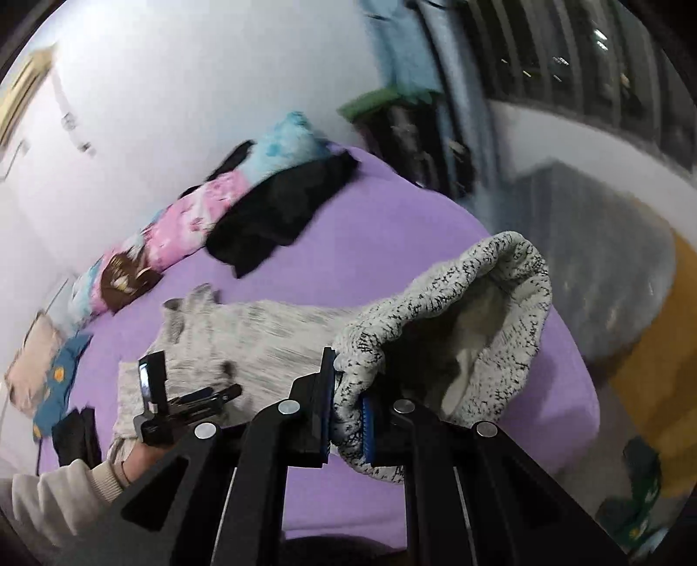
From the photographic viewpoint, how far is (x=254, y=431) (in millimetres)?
68

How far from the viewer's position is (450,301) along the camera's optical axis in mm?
112

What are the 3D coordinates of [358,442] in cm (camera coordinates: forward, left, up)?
(8.6, -0.5, -5.3)

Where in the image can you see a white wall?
(196, 78)

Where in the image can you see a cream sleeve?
(65, 492)

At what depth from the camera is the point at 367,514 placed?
0.220 meters

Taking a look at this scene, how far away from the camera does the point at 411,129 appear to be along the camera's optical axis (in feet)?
2.719

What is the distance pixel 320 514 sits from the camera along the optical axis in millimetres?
238

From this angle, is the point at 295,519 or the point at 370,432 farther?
the point at 295,519

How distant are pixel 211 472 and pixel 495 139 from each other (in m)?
1.115

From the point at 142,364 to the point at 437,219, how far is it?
19.19 inches

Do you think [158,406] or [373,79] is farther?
[373,79]

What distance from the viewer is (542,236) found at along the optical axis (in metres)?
0.332

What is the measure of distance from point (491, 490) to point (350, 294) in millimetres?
385

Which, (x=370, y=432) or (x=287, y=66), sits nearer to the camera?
(x=370, y=432)

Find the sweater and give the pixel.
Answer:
(435, 314)

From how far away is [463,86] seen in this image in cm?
61.6

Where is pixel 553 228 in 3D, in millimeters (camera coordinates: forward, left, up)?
(331, -345, 108)

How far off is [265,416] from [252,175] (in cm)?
106.9

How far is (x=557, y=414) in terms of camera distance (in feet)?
0.613
